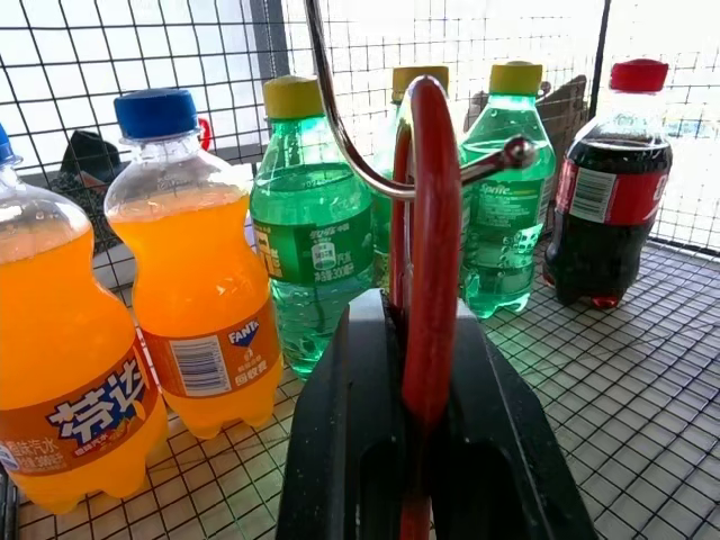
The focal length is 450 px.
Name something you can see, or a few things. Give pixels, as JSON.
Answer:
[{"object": "metal hook", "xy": [372, 181]}]

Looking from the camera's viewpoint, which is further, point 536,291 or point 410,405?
point 536,291

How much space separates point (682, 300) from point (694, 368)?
3.58 inches

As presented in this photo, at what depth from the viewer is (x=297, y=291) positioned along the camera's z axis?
25.1cm

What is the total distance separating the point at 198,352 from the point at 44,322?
0.214ft

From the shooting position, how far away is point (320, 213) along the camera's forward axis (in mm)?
230

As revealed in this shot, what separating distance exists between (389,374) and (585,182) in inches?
12.09

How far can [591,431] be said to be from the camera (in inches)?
9.67

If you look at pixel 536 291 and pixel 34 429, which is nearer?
pixel 34 429

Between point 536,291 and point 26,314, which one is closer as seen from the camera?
point 26,314

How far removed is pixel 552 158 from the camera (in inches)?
12.04

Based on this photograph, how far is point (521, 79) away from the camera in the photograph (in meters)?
0.279

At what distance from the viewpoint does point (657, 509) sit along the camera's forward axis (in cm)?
20.3

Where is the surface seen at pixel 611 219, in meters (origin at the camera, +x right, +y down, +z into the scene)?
(0.180, -0.037, 0.318)

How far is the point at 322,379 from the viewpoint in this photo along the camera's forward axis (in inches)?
2.71

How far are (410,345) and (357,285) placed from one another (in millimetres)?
193

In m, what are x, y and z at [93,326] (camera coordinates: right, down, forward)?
(-0.112, 0.023, 0.184)

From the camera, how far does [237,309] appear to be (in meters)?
0.216
